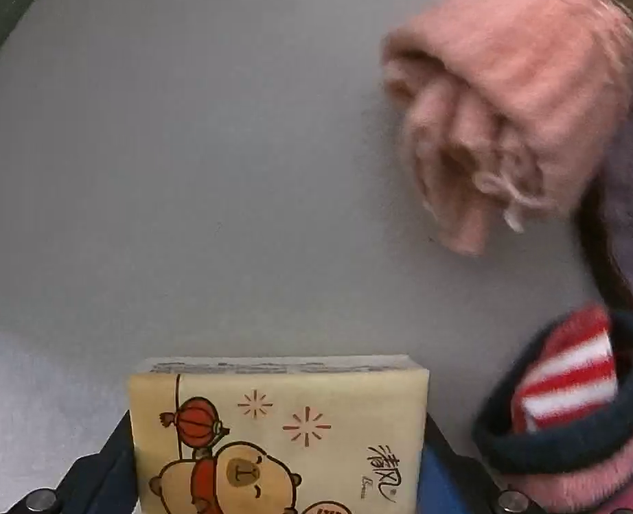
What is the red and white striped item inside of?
A dark-rimmed pink fabric item
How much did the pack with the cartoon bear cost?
I can't tell its price from the photo.
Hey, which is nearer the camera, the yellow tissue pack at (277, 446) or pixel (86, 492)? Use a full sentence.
Of the yellow tissue pack at (277, 446) and pixel (86, 492), the shallower in depth is pixel (86, 492).
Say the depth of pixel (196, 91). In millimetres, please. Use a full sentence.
Relative to the camera, pixel (196, 91) sits at a depth of 107 millimetres.
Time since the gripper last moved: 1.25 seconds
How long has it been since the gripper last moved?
1.25 seconds
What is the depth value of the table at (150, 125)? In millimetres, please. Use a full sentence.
Relative to the camera, the table at (150, 125) sits at a depth of 105 millimetres.
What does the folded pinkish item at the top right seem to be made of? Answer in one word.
Fabric
